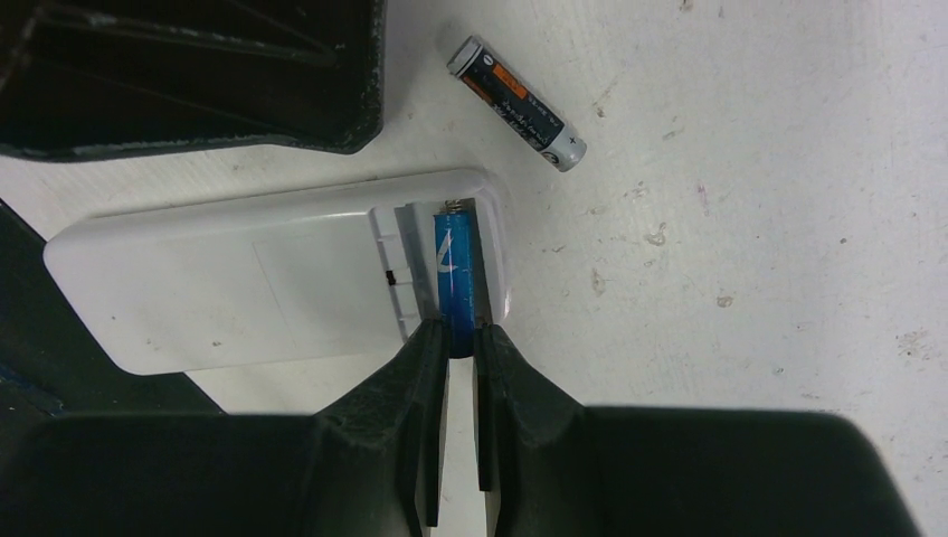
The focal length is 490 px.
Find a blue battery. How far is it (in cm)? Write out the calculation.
Location: (452, 223)
Edge pixels: (451, 205), (459, 357)
Span in pixels = sqrt((459 - 451)^2 + (357 - 205)^2) = 152 px
Actual span: about 4.3 cm
Distance = focal length * actual span / span in pixels = 490 * 4.3 / 152 = 13.9 cm
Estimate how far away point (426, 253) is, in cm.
13.9
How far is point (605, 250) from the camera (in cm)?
15.3
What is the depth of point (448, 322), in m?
0.140
